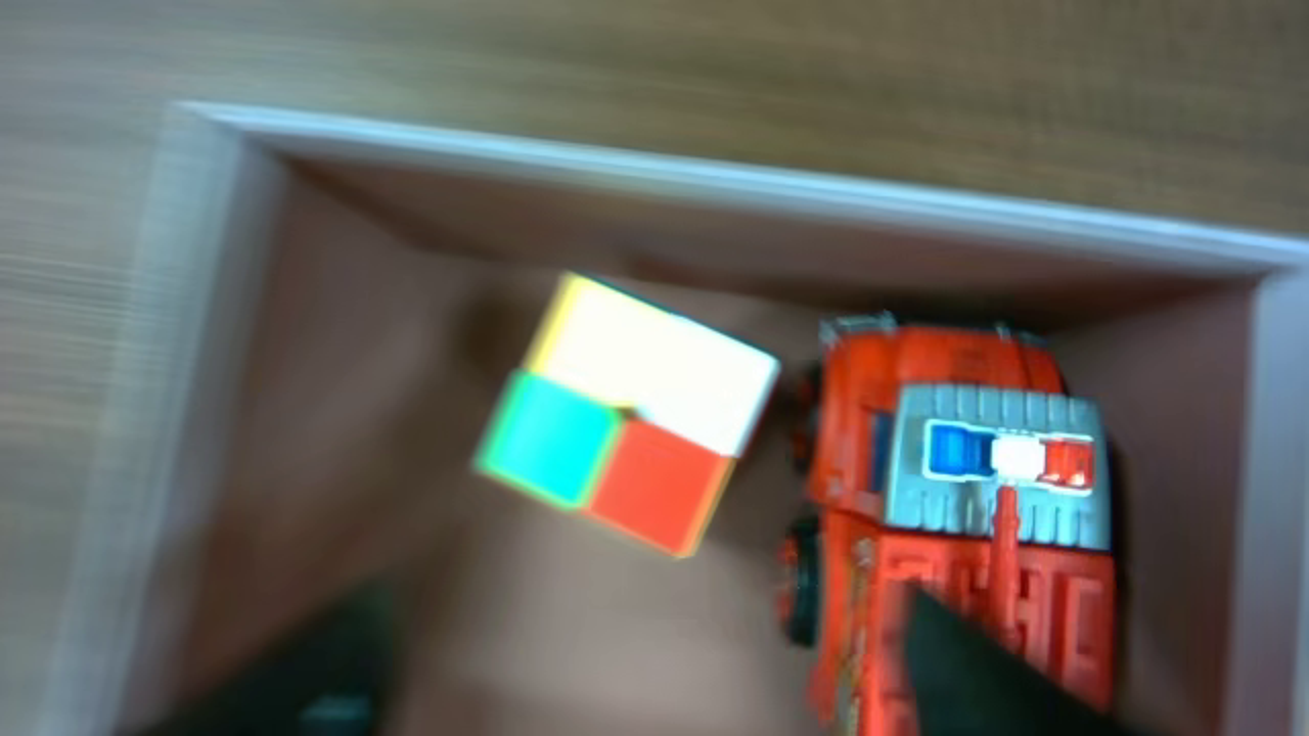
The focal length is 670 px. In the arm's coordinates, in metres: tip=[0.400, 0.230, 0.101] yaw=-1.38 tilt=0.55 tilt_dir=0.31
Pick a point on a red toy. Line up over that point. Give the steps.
Red toy: at (952, 452)
Going straight down, the gripper lands at: (664, 553)
Gap right in the image ≈ 0.056 m
Gap up in the image ≈ 0.023 m
Image right, in the arm's axes = (cos(yaw), sin(yaw)) = (cos(-1.38), sin(-1.38)) = (0.190, -0.982)
Image up, in the arm's axes = (-sin(yaw), cos(yaw)) = (0.982, 0.190)
Move = gap right · image right + gap up · image up = 0.056 · (0.190, -0.982) + 0.023 · (0.982, 0.190) = (0.033, -0.051) m
New position = tip + move = (0.400, 0.230) + (0.033, -0.051) = (0.433, 0.179) m
Distance to move = √(0.033² + (-0.051)²) = 0.061 m
Lined up before moving (within 0.02 m)? 0.061 ≥ 0.02, so no
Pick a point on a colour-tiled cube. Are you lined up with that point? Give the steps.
Colour-tiled cube: at (639, 389)
Going straight down, the gripper lands at: (664, 553)
Gap right in the image ≈ -0.006 m
Gap up in the image ≈ 0.036 m
Image right, in the arm's axes = (cos(yaw), sin(yaw)) = (cos(-1.38), sin(-1.38)) = (0.190, -0.982)
Image up, in the arm's axes = (-sin(yaw), cos(yaw)) = (0.982, 0.190)
Move = gap right · image right + gap up · image up = -0.006 · (0.190, -0.982) + 0.036 · (0.982, 0.190) = (0.034, 0.013) m
New position = tip + move = (0.400, 0.230) + (0.034, 0.013) = (0.434, 0.243) m
Distance to move = √(0.034² + 0.013²) = 0.036 m
Lined up (within 0.02 m)? 0.036 ≥ 0.02, so no
